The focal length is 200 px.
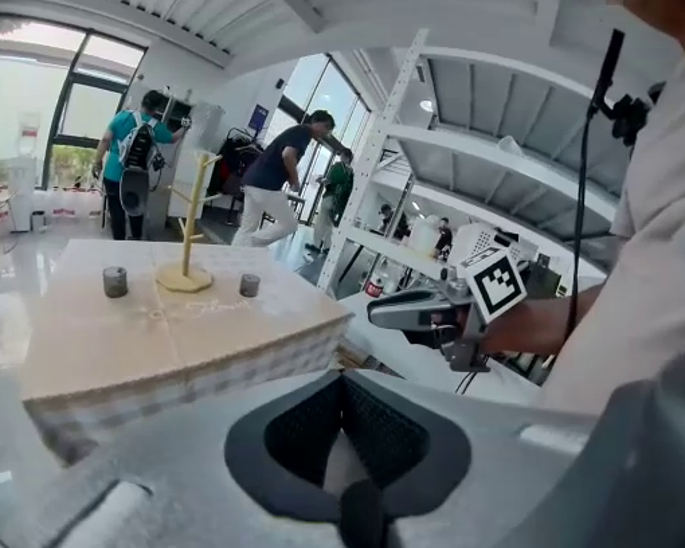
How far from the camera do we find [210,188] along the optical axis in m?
2.823

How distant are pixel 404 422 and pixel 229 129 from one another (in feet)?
13.429

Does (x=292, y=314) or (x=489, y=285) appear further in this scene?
(x=292, y=314)

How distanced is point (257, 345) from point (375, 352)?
0.501m

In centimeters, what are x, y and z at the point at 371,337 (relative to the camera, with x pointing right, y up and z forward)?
(11.7, -26.2, 80.5)

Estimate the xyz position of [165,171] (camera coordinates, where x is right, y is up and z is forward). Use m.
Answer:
(-2.417, 1.394, 2.082)

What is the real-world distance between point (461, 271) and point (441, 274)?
0.042 m

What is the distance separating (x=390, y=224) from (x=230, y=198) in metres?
3.223

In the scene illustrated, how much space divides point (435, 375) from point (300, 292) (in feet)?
2.004

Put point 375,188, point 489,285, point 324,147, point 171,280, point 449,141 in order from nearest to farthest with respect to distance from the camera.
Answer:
point 489,285
point 171,280
point 449,141
point 324,147
point 375,188

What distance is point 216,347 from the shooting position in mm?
348

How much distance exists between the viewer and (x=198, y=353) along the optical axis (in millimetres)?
312

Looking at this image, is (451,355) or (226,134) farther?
(226,134)

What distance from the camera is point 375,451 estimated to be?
0.077 m

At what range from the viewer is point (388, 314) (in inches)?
9.75

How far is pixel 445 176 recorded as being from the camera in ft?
2.961

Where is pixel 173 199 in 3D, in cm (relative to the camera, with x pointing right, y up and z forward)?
(-239.1, 104.8, 230.6)

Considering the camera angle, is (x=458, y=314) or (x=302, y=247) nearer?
(x=458, y=314)

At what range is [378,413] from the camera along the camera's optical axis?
0.250 feet

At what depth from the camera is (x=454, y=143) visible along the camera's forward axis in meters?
0.555

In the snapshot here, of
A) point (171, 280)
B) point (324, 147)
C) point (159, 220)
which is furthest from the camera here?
point (324, 147)

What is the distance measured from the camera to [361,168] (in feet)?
2.358

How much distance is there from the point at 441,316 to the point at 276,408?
0.225m
